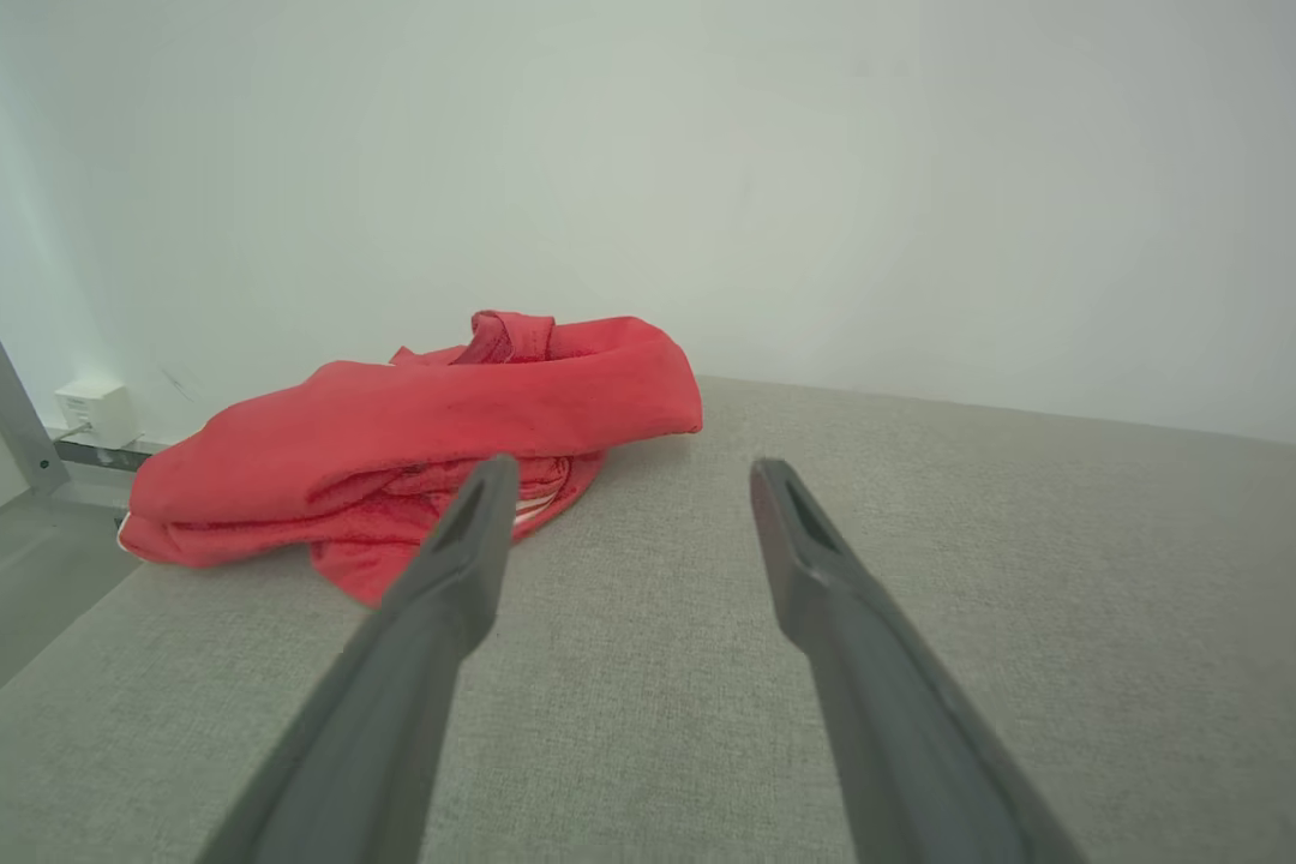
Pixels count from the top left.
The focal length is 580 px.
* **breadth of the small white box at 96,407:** 9.8 centimetres
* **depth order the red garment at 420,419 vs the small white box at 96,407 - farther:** The small white box
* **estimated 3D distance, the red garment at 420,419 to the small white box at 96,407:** 85.5 centimetres
